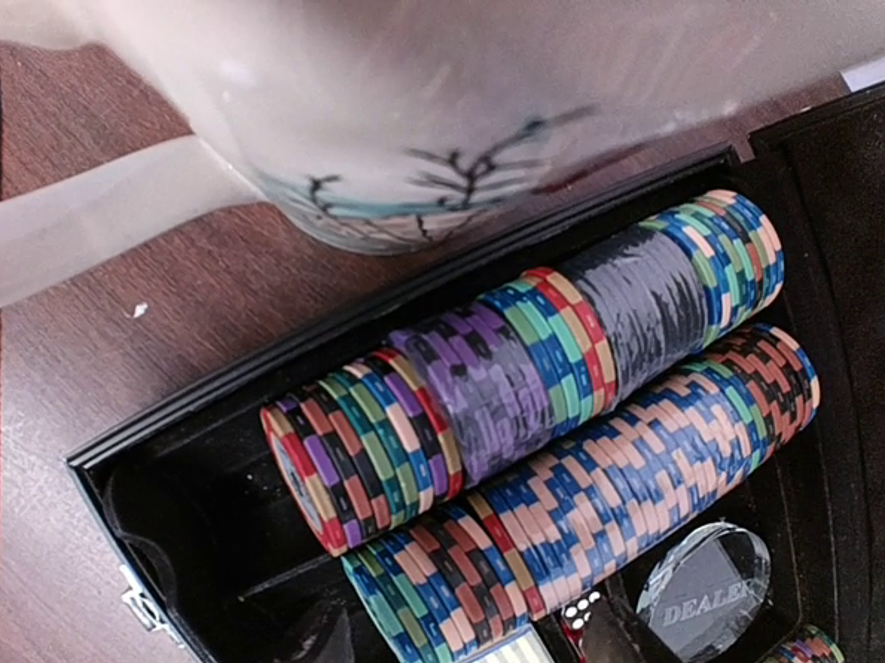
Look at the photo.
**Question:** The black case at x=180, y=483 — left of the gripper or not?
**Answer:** Yes

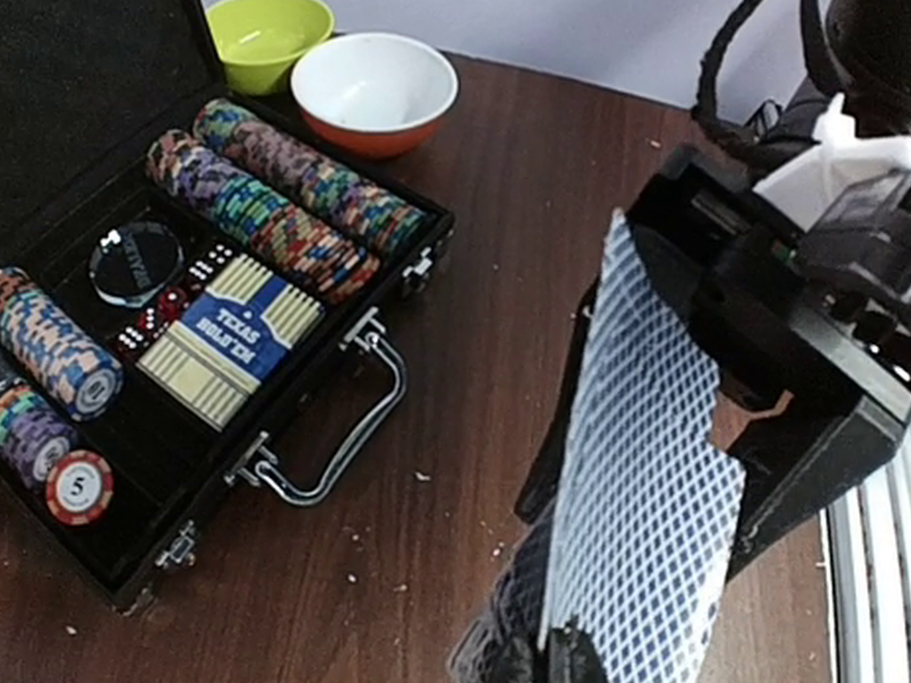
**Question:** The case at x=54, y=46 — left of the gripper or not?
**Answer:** Yes

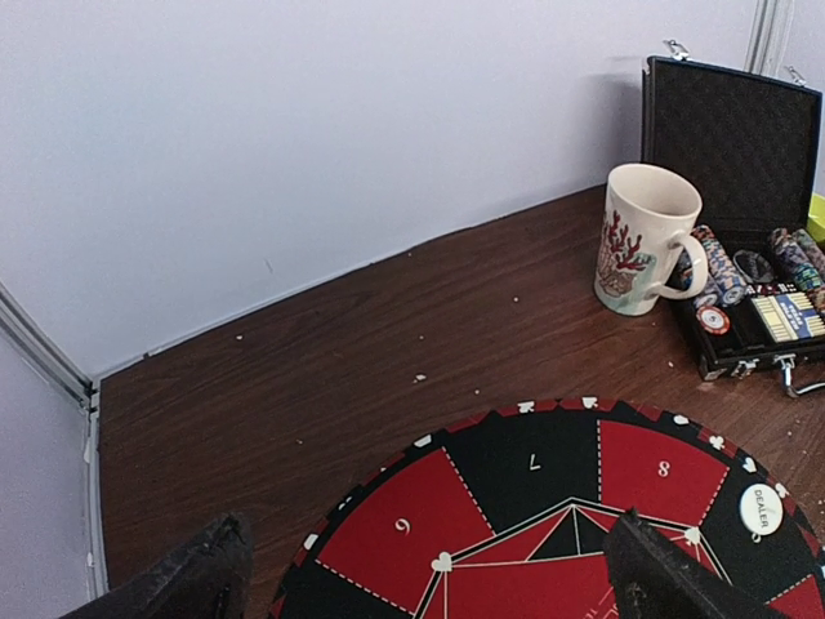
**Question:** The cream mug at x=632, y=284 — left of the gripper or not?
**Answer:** No

